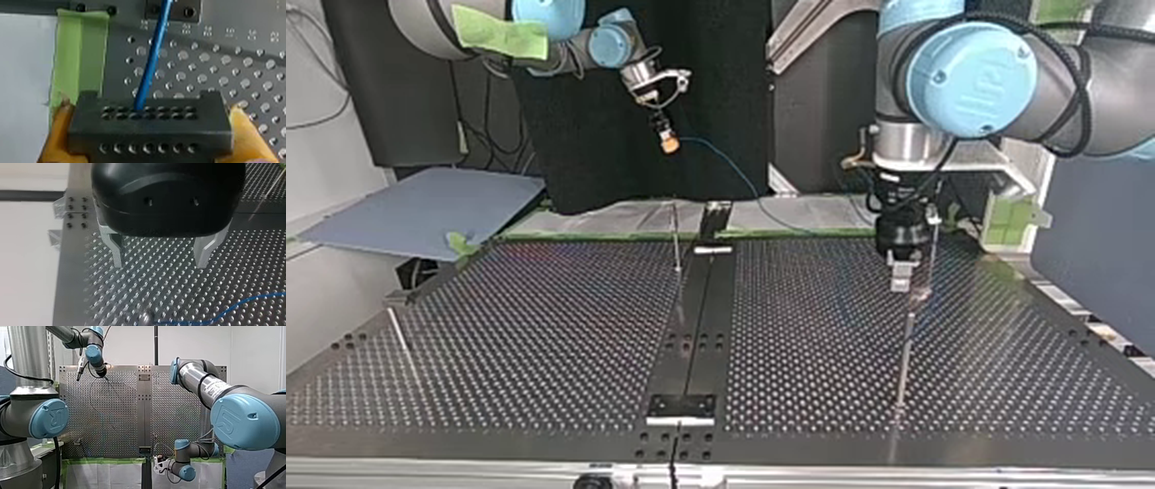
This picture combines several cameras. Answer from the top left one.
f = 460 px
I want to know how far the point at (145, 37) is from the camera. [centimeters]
43.0 centimeters.

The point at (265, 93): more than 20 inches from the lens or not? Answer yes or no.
No.

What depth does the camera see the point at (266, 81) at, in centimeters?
42.2 centimeters.

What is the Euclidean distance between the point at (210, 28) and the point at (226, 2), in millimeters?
27 millimeters.

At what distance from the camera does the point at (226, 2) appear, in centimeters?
41.6 centimeters.

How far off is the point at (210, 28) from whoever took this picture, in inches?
16.6 inches.

